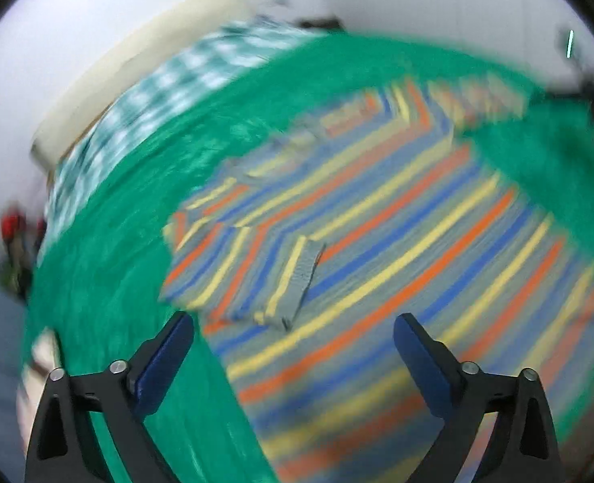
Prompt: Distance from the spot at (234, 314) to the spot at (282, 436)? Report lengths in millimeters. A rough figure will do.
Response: roughly 130mm

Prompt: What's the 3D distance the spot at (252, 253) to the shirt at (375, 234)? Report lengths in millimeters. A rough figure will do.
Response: roughly 135mm

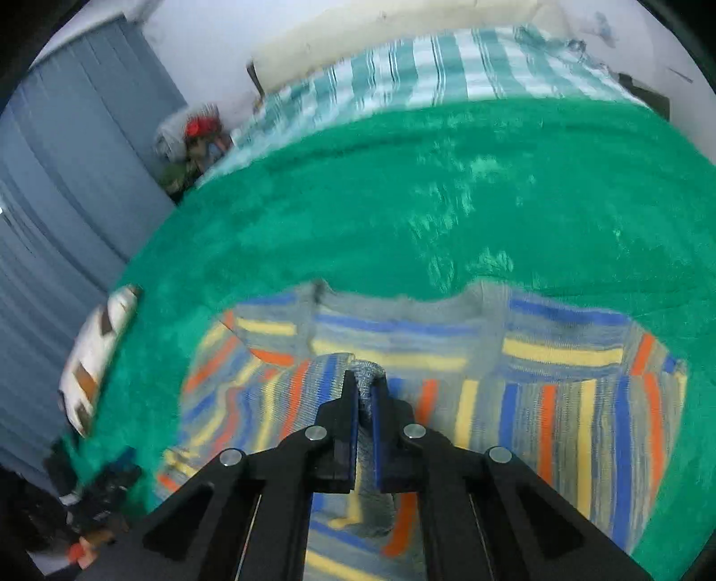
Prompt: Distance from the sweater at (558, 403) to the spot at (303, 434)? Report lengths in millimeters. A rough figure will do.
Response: roughly 139mm

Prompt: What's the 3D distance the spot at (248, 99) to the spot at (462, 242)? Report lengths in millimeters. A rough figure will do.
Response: roughly 2025mm

